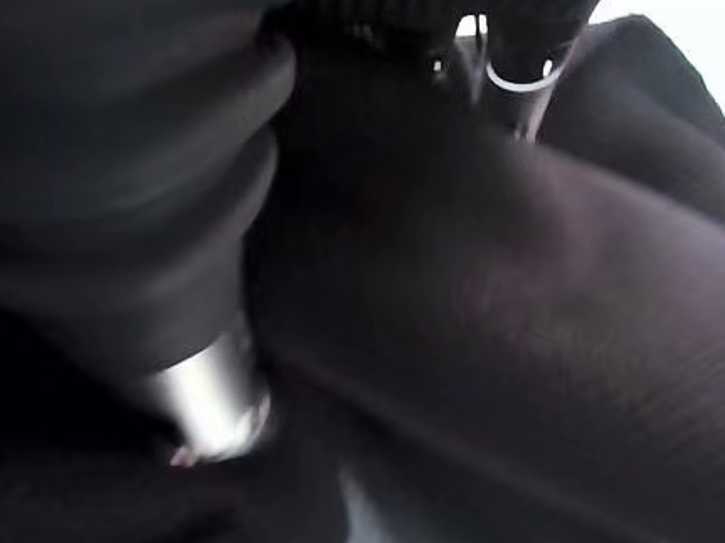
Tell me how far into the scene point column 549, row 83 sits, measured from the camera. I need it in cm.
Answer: 9.6cm
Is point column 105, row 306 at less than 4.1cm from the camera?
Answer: Nope
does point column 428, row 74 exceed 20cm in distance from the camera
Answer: Nope
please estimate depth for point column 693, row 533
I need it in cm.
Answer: 7.9cm
